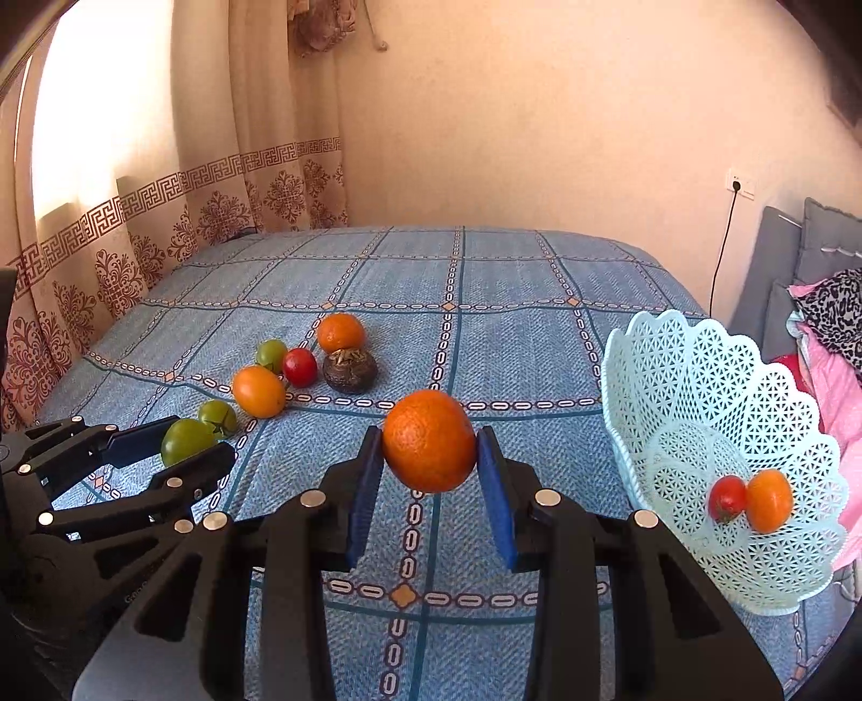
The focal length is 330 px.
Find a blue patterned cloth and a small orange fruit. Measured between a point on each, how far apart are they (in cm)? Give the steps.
Blue patterned cloth: at (501, 320), depth ≈ 29.6 cm
Small orange fruit: at (429, 439), depth ≈ 10.7 cm
Gap in the image plane ≈ 8.9 cm
Depth gap = 29.6 - 10.7 = 18.9 cm
Straight-line distance = √(gap in the image plane² + depth gap²) = √(8.9² + 18.9²) = 20.9 cm
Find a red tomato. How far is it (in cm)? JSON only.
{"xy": [300, 366], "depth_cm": 23.8}
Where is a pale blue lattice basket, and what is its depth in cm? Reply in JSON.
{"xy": [695, 410], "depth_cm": 18.5}
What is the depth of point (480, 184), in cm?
101.7
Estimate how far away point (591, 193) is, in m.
0.944
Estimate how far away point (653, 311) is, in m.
0.297
